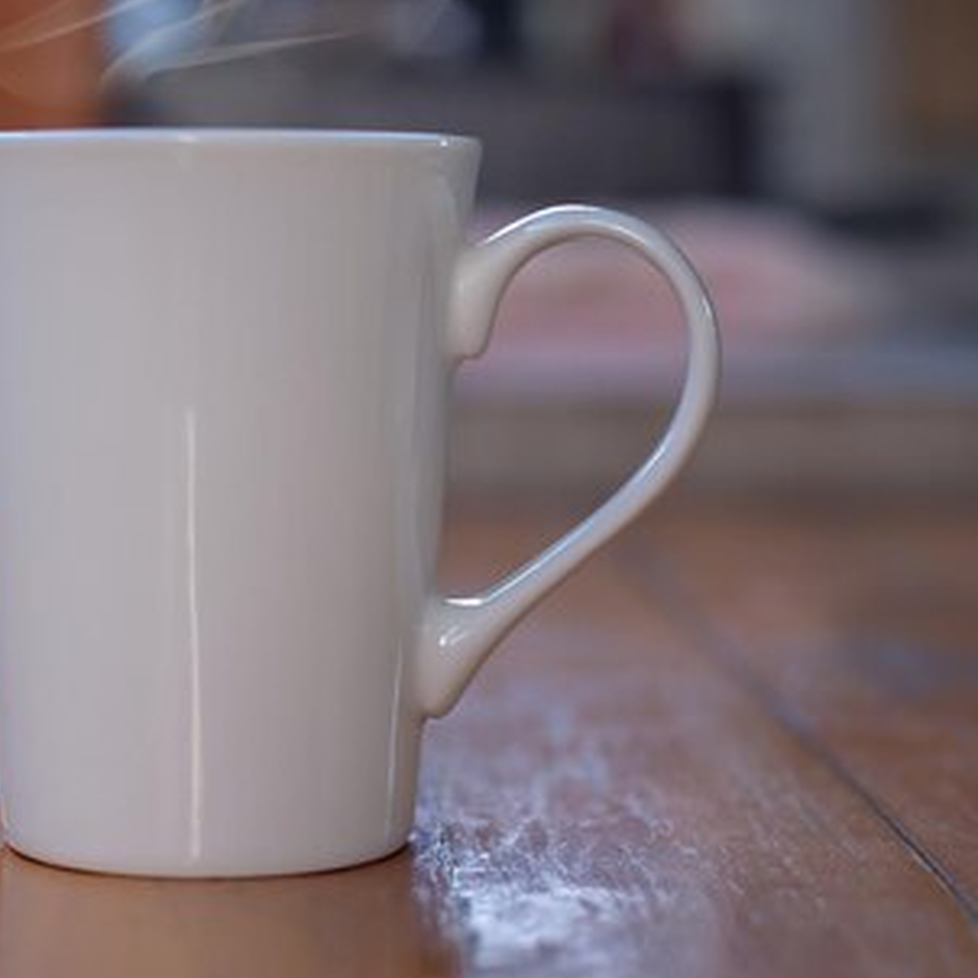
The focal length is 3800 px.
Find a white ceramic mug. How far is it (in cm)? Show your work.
Location: (238, 474)
Edge pixels: (192, 869), (270, 131)
Span in the image = sqrt((270 - 192)^2 + (869 - 131)^2) = 742 px
Physical span ≈ 11.3 cm
Depth = focal length * physical span / span in the image = 3800 * 11.3 / 742 = 57.9 cm
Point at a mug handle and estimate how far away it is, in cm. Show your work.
Location: (620, 510)
Edge pixels: (445, 710), (626, 218)
Span in the image = sqrt((626 - 445)^2 + (710 - 218)^2) = 524 px
Physical span ≈ 8.2 cm
Depth = focal length * physical span / span in the image = 3800 * 8.2 / 524 = 59.5 cm
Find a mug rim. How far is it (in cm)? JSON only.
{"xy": [218, 134], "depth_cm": 56.8}
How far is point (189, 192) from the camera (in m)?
0.572
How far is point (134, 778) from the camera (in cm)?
58.1
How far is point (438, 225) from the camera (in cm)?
58.7
